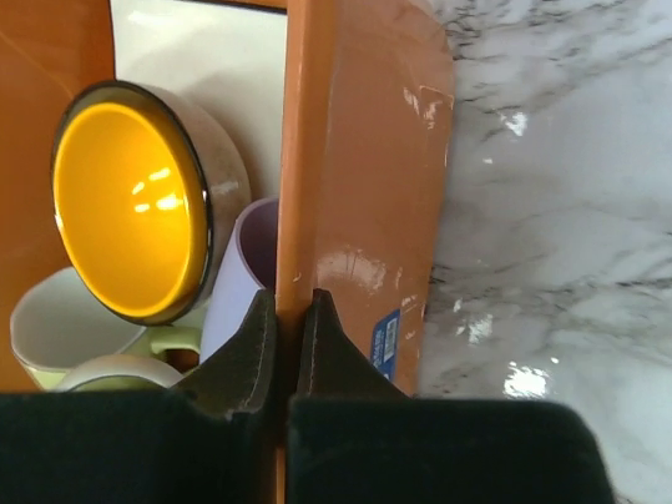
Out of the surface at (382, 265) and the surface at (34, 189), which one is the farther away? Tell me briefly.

I think the surface at (34, 189).

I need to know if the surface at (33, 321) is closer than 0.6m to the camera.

yep

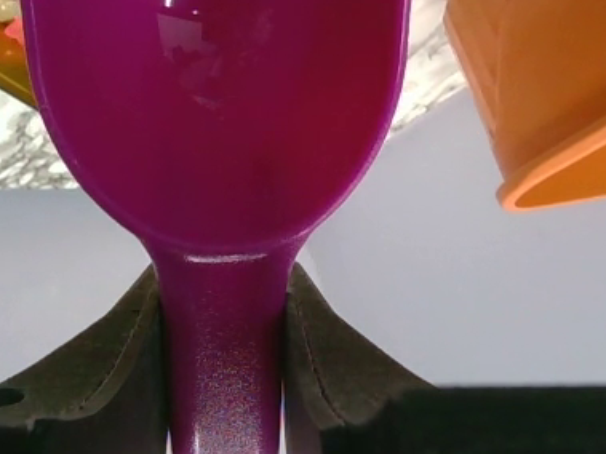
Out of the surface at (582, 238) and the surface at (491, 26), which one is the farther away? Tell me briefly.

I think the surface at (582, 238).

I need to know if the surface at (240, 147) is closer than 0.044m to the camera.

nope

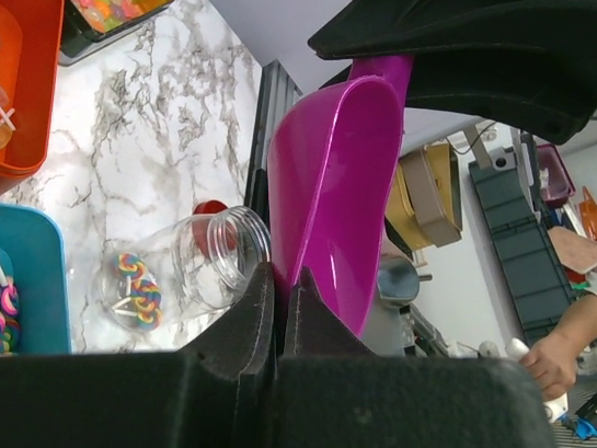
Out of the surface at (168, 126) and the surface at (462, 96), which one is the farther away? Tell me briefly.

I think the surface at (168, 126).

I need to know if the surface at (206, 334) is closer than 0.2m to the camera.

yep

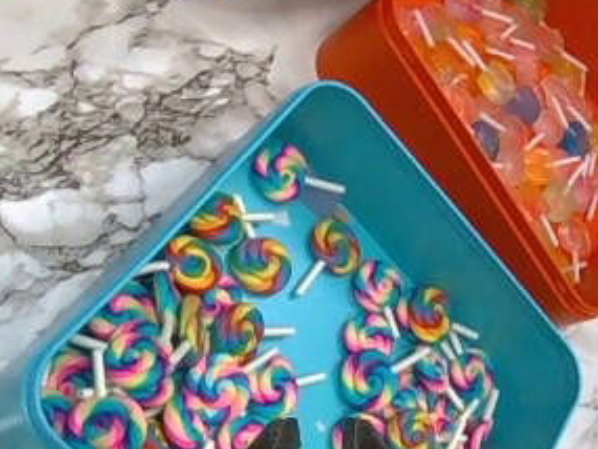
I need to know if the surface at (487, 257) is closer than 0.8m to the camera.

yep

